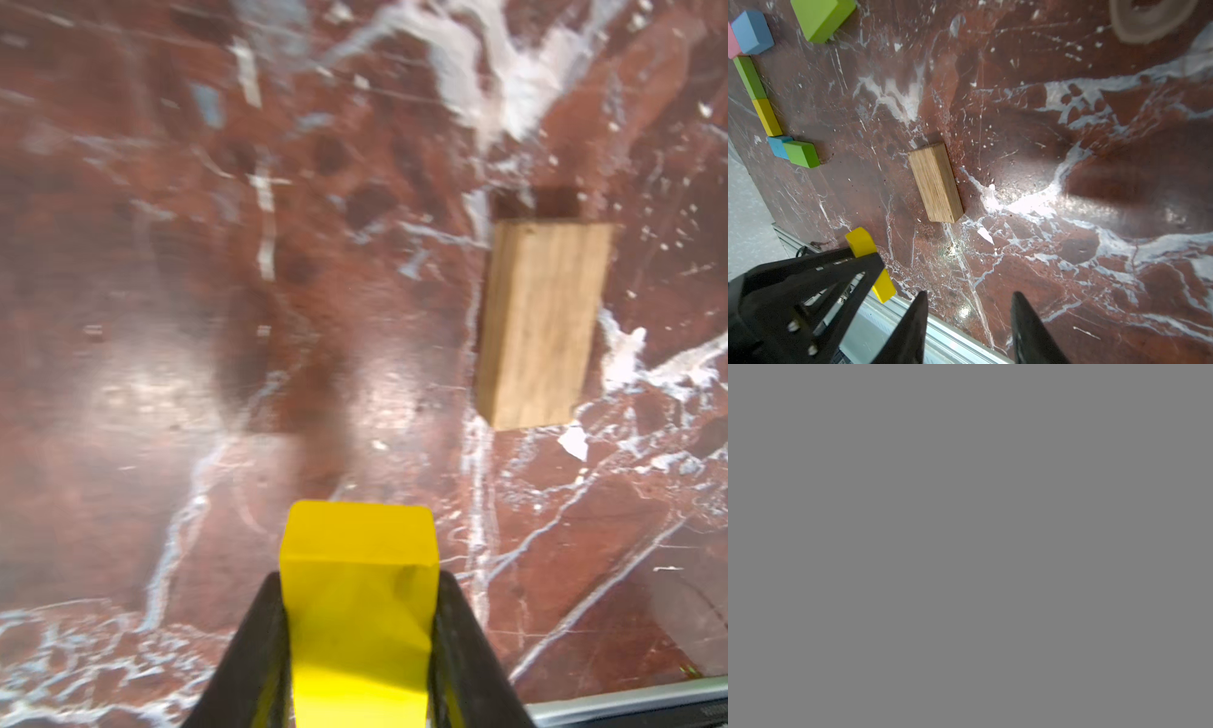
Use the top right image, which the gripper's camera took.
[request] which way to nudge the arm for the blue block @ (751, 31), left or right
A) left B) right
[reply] A
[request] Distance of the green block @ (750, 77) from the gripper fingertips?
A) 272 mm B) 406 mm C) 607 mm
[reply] B
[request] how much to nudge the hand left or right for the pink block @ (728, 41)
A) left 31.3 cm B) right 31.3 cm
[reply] A
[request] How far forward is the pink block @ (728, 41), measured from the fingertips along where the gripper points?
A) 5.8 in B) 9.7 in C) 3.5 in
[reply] B
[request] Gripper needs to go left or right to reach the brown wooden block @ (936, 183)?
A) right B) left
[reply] B
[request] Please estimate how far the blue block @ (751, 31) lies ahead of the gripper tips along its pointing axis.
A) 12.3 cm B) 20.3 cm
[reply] B
